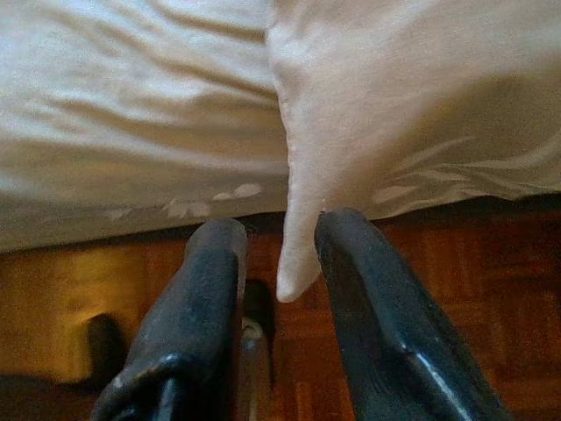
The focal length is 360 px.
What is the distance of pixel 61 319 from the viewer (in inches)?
28.95

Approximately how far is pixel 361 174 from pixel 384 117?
2.6cm

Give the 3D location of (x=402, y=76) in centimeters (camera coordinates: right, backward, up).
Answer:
(4.6, -12.6, 4.8)

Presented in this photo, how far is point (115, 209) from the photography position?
0.287 metres

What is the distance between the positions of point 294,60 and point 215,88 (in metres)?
0.077

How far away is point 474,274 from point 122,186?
71.5 centimetres

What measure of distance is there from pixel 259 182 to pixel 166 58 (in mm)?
105

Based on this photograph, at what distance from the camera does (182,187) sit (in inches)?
10.67

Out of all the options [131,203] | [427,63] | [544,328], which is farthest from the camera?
[544,328]

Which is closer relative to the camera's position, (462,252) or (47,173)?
(47,173)

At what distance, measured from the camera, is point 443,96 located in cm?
12.3

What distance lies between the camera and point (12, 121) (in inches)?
9.22

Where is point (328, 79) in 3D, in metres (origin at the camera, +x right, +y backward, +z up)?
(0.021, -0.146, 0.054)

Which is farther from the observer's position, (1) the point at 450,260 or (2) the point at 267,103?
(1) the point at 450,260

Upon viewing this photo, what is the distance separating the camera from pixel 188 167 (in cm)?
25.3

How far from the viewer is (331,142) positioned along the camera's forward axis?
0.488ft

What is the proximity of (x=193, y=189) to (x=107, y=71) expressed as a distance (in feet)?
0.323

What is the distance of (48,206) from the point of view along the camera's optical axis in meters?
0.283

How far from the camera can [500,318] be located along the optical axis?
2.349ft

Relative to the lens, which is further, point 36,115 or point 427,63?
point 36,115

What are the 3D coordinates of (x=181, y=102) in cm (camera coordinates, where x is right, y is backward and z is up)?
(-6.2, -22.6, 6.8)

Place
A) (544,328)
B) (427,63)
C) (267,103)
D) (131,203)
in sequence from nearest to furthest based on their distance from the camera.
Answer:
(427,63), (267,103), (131,203), (544,328)

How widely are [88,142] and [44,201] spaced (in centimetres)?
7.7
